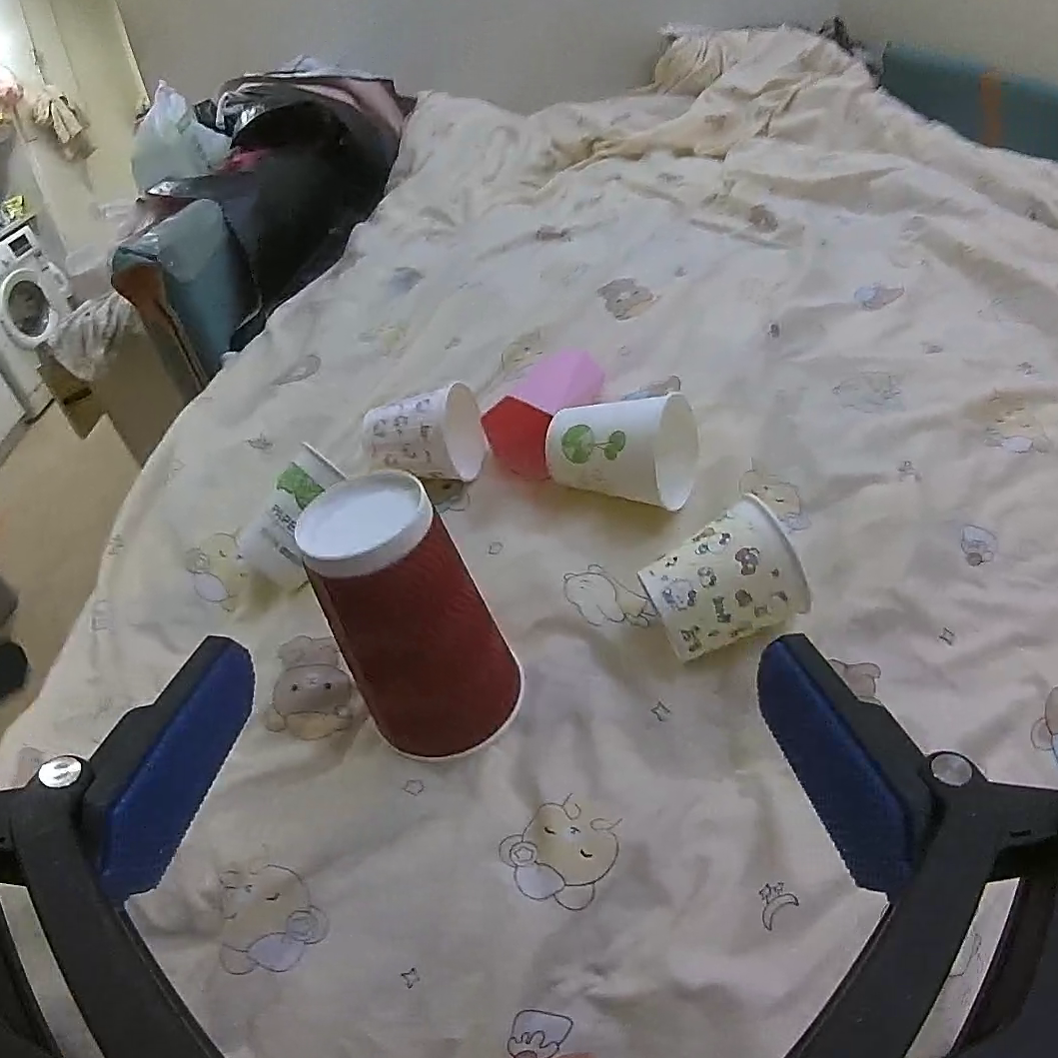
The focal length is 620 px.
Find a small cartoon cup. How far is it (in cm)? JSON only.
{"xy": [432, 436], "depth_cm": 40.9}
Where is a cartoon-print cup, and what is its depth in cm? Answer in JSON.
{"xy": [737, 579], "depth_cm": 27.0}
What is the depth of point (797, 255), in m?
0.57
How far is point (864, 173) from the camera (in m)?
0.68
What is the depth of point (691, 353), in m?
0.49
